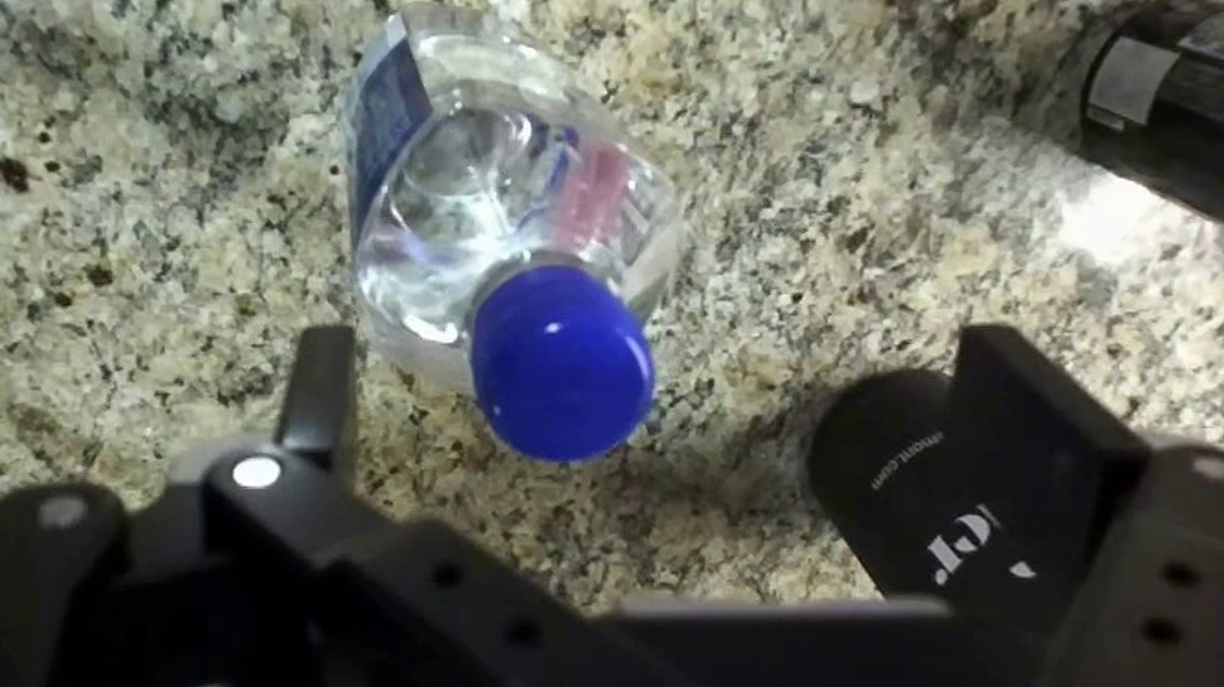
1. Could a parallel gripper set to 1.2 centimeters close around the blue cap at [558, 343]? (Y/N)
N.
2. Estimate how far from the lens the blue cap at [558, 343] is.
Approx. 18.1 centimeters.
